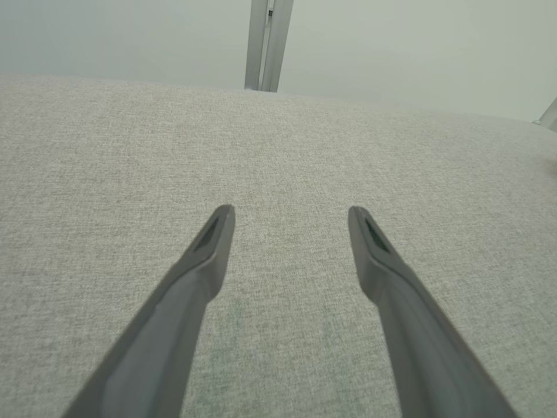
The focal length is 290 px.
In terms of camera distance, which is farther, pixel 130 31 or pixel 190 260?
pixel 130 31

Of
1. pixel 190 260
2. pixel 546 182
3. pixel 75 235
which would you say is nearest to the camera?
pixel 190 260

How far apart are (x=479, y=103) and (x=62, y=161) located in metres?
1.030

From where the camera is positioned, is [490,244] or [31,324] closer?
[31,324]

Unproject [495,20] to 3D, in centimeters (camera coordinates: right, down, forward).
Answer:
(53.6, -46.7, 65.2)

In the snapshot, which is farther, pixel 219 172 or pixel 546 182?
pixel 546 182

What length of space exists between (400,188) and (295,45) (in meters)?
0.503

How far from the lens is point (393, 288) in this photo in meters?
0.071

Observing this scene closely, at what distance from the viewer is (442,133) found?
34.2cm

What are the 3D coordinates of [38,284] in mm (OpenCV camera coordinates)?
(-114, 36, 133)

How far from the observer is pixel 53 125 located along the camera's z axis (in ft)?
0.720

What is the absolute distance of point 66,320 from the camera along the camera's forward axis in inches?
4.94

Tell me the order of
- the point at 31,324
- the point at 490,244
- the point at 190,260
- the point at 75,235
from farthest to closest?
the point at 490,244 → the point at 75,235 → the point at 31,324 → the point at 190,260

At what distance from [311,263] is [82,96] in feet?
0.883

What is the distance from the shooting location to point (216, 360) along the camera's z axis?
0.126 meters

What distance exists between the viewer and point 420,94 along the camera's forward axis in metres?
0.756

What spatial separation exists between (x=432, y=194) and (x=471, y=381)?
213mm

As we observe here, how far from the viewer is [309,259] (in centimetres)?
17.0

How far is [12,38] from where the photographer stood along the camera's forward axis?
1.606 feet

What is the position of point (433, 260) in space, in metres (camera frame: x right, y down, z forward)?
(0.103, 0.035, 0.187)

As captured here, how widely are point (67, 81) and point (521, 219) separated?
45.9 centimetres

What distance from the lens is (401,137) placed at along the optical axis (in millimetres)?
309

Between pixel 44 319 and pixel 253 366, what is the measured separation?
0.095 m
